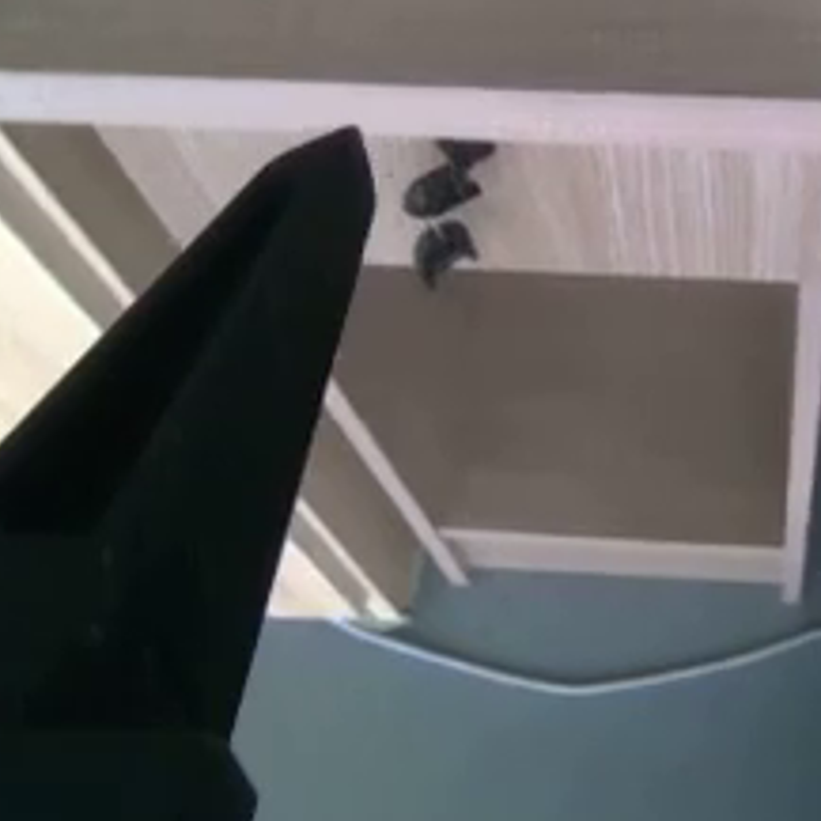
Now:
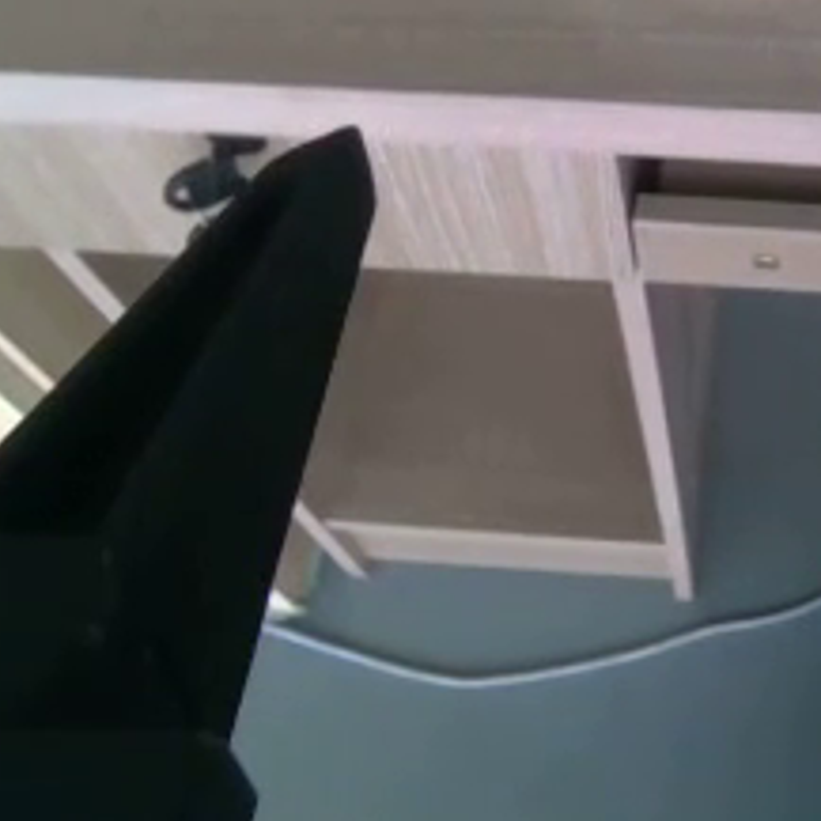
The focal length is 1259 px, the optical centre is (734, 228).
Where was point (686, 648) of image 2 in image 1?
[791, 653]
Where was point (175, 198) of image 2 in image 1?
[414, 205]
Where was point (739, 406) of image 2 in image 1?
out of view
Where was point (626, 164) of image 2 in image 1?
out of view
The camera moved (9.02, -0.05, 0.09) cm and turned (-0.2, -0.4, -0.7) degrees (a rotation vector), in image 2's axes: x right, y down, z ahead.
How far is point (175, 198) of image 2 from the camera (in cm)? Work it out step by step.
Same point in image 1: (414, 205)
Lens distortion: small
Corrected for the turn = (414, 205) rotated by (0.2, 0.4, 0.7) degrees = (424, 197)
Shift in x = 424 − 175 = 249 px
Pixels from centre = 424 − 734 = -310 px
Depth = (focal length × move right − pixels from centre × move ahead) ÷ shift = (1259 × 9.02 − (-310) × 0.09) ÷ 249 = (11356.18 − (-27.9)) ÷ 249 = 11384.08 ÷ 249 = 45.7 cm
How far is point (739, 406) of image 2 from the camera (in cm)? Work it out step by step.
Same point in image 1: out of view, so can't triangulate
Depth ≈ 110.5 cm
